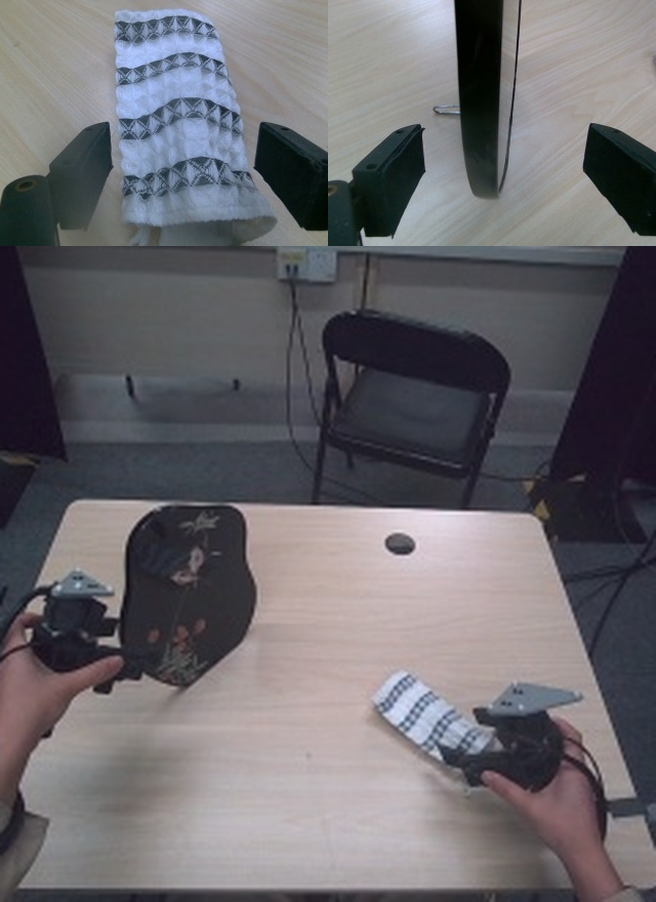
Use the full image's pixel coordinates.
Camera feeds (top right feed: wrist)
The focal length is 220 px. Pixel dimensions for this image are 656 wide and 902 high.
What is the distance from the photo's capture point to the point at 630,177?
0.074m

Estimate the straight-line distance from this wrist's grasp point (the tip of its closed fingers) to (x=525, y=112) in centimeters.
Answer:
15.2

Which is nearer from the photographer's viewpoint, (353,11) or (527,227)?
(527,227)

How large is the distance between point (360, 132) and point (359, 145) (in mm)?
14

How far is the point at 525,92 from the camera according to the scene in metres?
0.274

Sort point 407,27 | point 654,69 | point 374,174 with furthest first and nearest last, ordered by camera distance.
point 654,69
point 407,27
point 374,174

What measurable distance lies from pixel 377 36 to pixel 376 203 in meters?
0.285

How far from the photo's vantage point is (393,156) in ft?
0.234

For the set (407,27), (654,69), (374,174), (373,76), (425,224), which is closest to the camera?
(374,174)

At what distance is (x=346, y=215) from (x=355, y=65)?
0.859 ft

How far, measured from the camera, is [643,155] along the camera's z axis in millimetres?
73

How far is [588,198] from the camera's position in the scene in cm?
22.4

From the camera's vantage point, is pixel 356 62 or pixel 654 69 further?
pixel 654 69

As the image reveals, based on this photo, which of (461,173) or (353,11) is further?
(353,11)

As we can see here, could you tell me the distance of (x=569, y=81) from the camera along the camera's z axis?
29.1cm

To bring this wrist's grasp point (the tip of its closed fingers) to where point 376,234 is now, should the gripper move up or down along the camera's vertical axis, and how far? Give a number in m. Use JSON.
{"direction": "down", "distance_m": 0.026}

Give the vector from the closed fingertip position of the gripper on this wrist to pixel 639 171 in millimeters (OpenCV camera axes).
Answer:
(41, 8, -43)

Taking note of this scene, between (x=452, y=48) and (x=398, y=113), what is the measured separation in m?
0.114

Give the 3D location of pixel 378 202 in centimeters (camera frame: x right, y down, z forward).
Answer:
(-3.3, 2.3, 6.4)

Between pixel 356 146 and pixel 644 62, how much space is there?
0.386m

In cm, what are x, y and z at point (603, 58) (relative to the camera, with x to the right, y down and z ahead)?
(15.6, -9.0, 31.9)

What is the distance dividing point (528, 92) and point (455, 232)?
0.569ft

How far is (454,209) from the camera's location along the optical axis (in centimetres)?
20.1

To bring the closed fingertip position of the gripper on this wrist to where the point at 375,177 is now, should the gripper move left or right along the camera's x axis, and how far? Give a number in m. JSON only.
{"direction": "left", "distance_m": 0.038}

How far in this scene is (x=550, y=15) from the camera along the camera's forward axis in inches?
13.79

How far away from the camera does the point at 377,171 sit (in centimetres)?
6.2

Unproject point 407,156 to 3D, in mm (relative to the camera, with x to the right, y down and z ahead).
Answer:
(-31, 12, 80)
